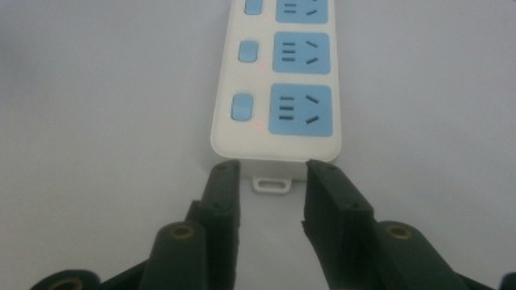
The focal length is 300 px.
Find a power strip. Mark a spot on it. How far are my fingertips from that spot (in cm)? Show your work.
Where the fingertips would meet: pixel (270, 186), depth ≈ 11.2 cm
Power strip: pixel (286, 82), depth ≈ 17.4 cm
Ahead = object depth − fingertip depth = 17.4 − 11.2 = 6.2 cm
Right of the fingertips ≈ 1.5 cm
Down from the fingertips ≈ -5.6 cm
Distance = √(ahead² + right² + down²) = √(6.2² + 1.5² + (-5.6)²) = 8.5 cm
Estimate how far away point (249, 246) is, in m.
0.165
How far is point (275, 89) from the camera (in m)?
0.172
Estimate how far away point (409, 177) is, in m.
0.179
